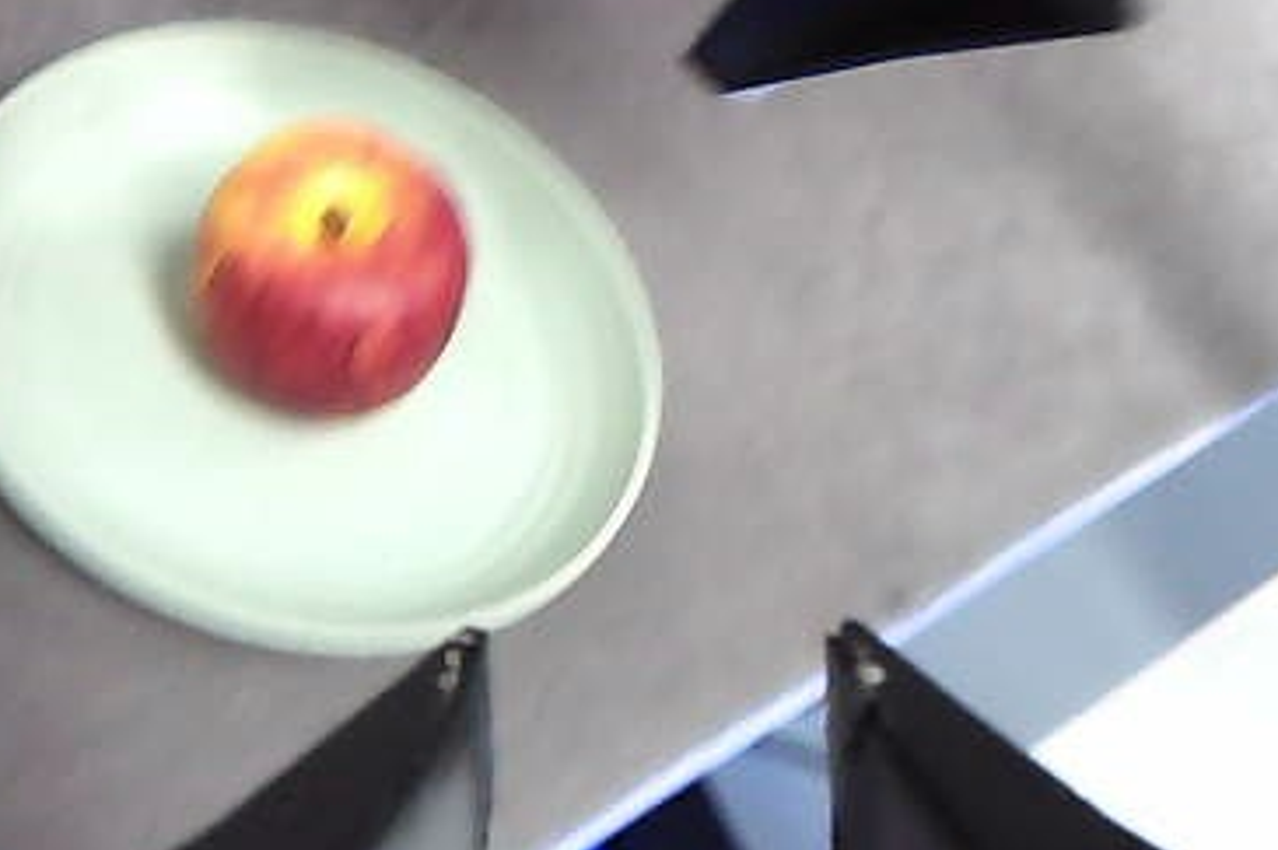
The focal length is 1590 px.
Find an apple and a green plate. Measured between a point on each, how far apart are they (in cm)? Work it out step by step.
Apple: pixel (334, 250), depth: about 39.3 cm
Green plate: pixel (428, 515), depth: about 43.7 cm
Gap across the image: about 7.2 cm
Depth gap = 43.7 - 39.3 = 4.4 cm
Total distance = sqrt(gap across the image^2 + depth gap^2) = sqrt(7.2^2 + 4.4^2) = 8.4 cm
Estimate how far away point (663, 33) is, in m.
0.610
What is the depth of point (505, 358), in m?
0.480
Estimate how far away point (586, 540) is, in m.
0.436
